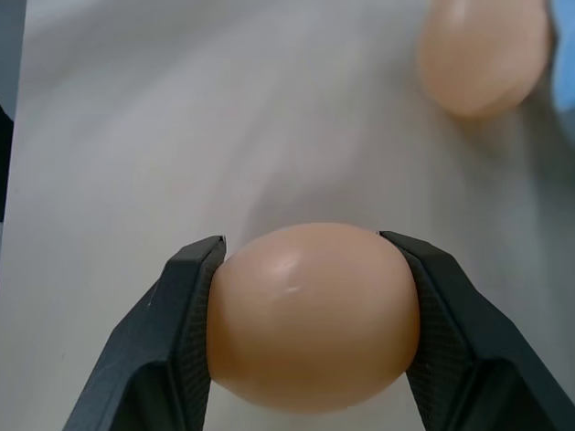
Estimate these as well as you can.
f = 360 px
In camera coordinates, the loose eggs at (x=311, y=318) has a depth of 7 centimeters.
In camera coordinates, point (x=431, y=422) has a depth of 7 centimeters.
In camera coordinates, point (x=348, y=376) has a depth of 7 centimeters.
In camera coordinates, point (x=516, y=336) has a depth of 6 centimeters.
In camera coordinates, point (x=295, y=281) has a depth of 7 centimeters.
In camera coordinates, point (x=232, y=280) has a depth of 8 centimeters.
